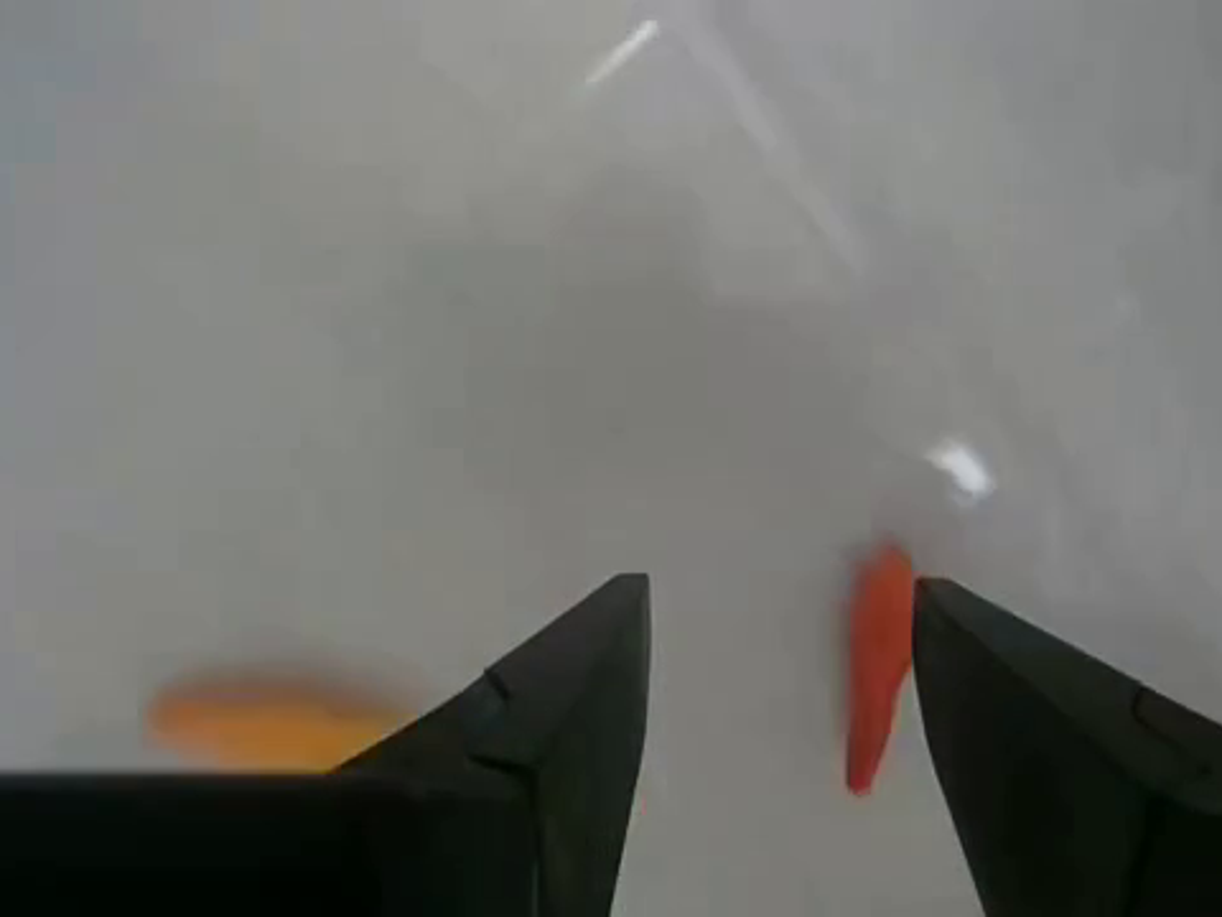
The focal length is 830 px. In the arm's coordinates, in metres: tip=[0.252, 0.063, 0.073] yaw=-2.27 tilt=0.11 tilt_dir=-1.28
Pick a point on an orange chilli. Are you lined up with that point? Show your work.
Orange chilli: at (250, 722)
Where the gripper would land: (737, 444)
Error right in the picture: about -0.115 m
Error up in the picture: about -0.064 m
Picture right, in the arm's axes = (cos(yaw), sin(yaw)) = (cos(-2.27), sin(-2.27)) = (-0.644, -0.765)
Picture up, in the arm's axes = (-sin(yaw), cos(yaw)) = (0.765, -0.644)
Move = error right * picture right + error up * picture up = -0.115 * (-0.644, -0.765) + (-0.064) * (0.765, -0.644) = (0.025, 0.129) m
Target = tip + move = (0.252, 0.063) + (0.025, 0.129) = (0.277, 0.192) m
Distance to move = sqrt(0.025^2 + 0.129^2) = 0.131 m
Lined up (within 0.02 m)? 0.131 >= 0.02, so no
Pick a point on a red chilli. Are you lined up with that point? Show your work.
Red chilli: at (877, 668)
Where the gripper would land: (737, 444)
Error right in the picture: about 0.036 m
Error up in the picture: about -0.058 m
Picture right, in the arm's axes = (cos(yaw), sin(yaw)) = (cos(-2.27), sin(-2.27)) = (-0.644, -0.765)
Picture up, in the arm's axes = (-sin(yaw), cos(yaw)) = (0.765, -0.644)
Move = error right * picture right + error up * picture up = 0.036 * (-0.644, -0.765) + (-0.058) * (0.765, -0.644) = (-0.068, 0.010) m
Target = tip + move = (0.252, 0.063) + (-0.068, 0.010) = (0.184, 0.073) m
Distance to move = sqrt((-0.068)^2 + 0.010^2) = 0.069 m
Lined up (within 0.02 m)? 0.069 >= 0.02, so no
